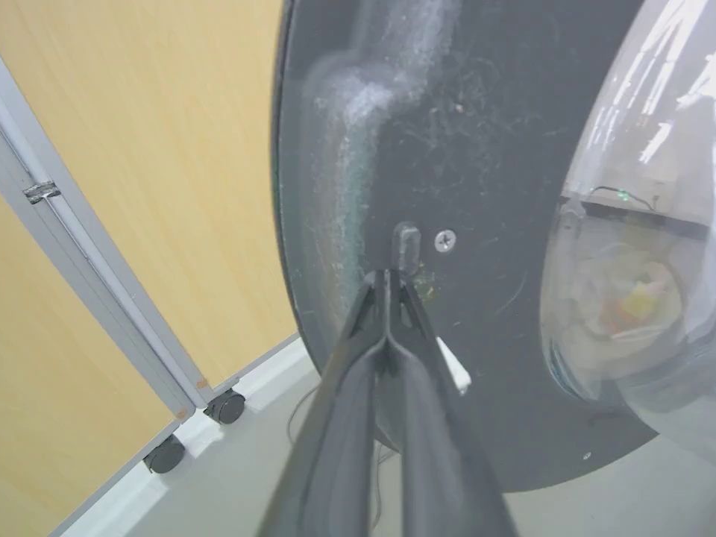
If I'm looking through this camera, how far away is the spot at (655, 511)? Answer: Around 43.9 cm.
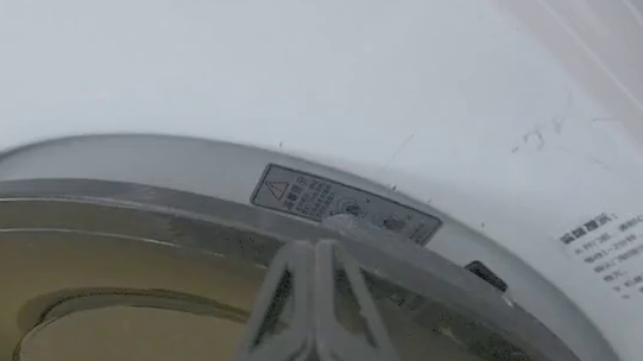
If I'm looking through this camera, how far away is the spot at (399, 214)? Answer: Around 23.4 cm.
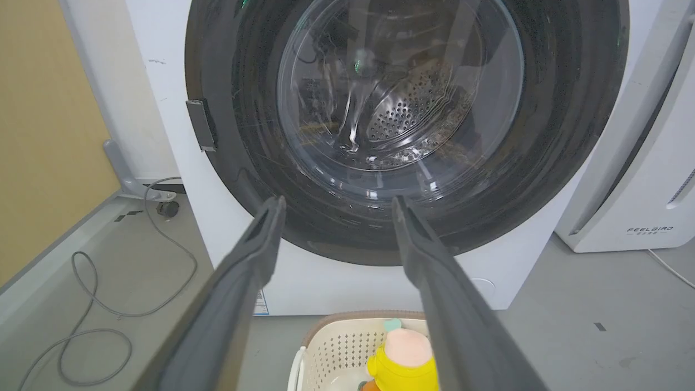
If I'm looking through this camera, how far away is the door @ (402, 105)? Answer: Around 38.0 cm.
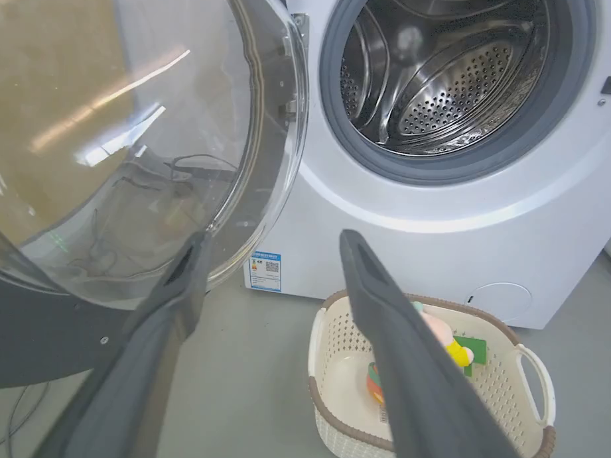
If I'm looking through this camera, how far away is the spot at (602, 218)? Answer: Around 49.9 cm.
